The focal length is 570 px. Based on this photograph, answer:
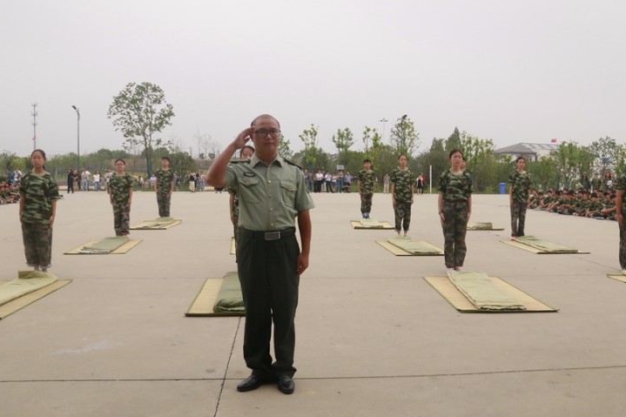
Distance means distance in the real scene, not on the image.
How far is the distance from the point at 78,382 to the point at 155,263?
5190mm

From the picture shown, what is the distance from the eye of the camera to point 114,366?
420 cm

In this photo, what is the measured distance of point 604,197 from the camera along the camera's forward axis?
1943cm

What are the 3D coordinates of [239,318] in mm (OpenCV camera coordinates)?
(-715, 1074, 5614)

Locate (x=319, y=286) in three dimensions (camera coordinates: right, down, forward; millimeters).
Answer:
(88, 979, 7143)

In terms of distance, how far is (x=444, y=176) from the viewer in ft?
26.8

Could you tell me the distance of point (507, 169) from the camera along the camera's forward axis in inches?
2038

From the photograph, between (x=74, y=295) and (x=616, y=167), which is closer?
(x=74, y=295)

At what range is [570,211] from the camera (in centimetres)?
2089

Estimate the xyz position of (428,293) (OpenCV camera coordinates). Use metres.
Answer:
(1.38, 1.02, 6.78)

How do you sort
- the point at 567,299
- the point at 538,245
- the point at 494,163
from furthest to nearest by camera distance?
the point at 494,163
the point at 538,245
the point at 567,299

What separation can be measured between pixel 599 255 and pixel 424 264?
11.5 feet

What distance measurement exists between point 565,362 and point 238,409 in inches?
99.2

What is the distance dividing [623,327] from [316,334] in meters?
2.88

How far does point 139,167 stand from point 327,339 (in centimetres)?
7496

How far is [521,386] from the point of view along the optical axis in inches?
150

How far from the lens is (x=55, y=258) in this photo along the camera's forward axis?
9.50 m

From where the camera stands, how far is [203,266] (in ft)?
28.5

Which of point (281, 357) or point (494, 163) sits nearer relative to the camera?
point (281, 357)

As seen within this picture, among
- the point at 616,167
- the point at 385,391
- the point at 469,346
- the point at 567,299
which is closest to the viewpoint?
the point at 385,391

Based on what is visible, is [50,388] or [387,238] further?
[387,238]

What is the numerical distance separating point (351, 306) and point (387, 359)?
1709mm

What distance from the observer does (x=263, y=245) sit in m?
3.74
